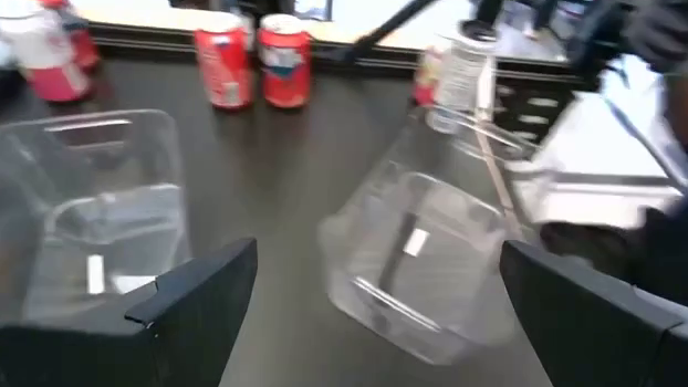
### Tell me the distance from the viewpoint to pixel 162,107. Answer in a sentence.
Pixel 162,107 is at a depth of 56 centimetres.

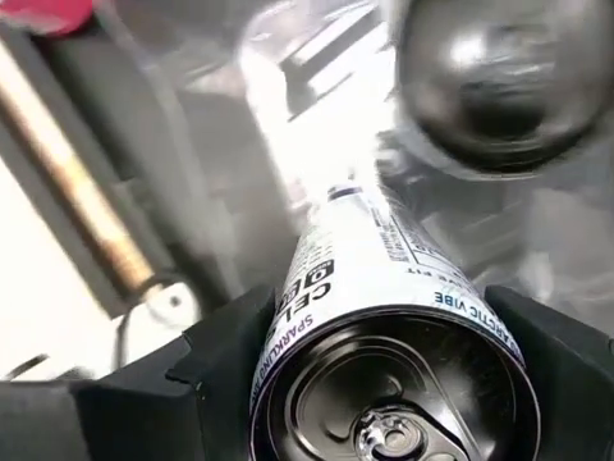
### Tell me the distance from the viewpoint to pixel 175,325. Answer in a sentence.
Pixel 175,325 is at a depth of 29 centimetres.

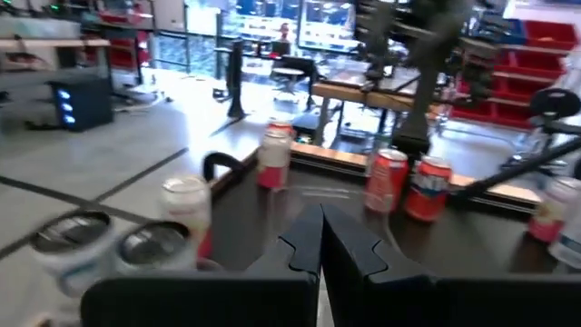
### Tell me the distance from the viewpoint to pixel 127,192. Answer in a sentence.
Pixel 127,192 is at a depth of 221 centimetres.

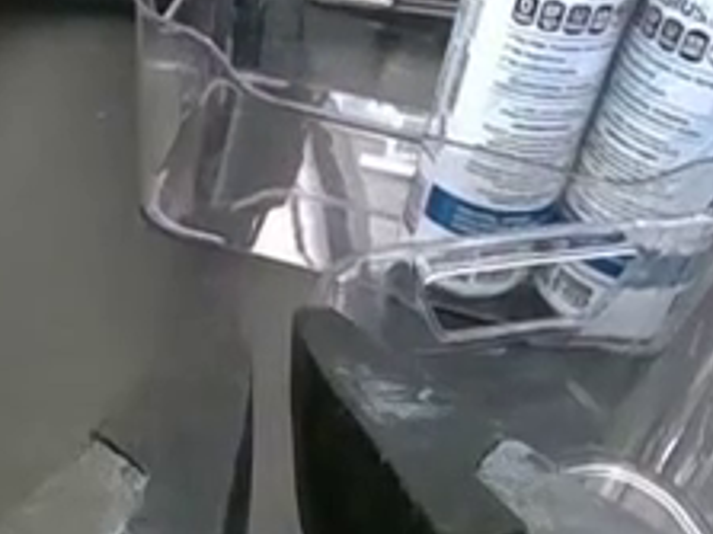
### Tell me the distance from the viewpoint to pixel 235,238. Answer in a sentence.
Pixel 235,238 is at a depth of 45 centimetres.

